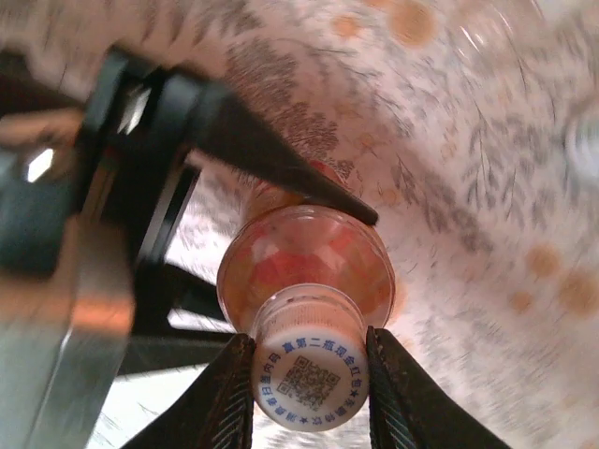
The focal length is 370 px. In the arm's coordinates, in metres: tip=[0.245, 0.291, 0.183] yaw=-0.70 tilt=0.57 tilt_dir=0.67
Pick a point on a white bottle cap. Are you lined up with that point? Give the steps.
White bottle cap: at (309, 375)
Going straight down, the gripper lands at: (277, 293)
Error right in the image ≈ -0.003 m
Error up in the image ≈ 0.001 m
Image right, in the arm's axes = (cos(yaw), sin(yaw)) = (cos(-0.70), sin(-0.70)) = (0.765, -0.644)
Image up, in the arm's axes = (-sin(yaw), cos(yaw)) = (0.644, 0.765)
Move = error right * image right + error up * image up = -0.003 * (0.765, -0.644) + 0.001 * (0.644, 0.765) = (-0.002, 0.003) m
Target = tip + move = (0.245, 0.291) + (-0.002, 0.003) = (0.243, 0.294) m
Length of the move = sqrt((-0.002)^2 + 0.003^2) = 0.004 m
Lined up (within 0.02 m)? 0.004 < 0.02, so yes
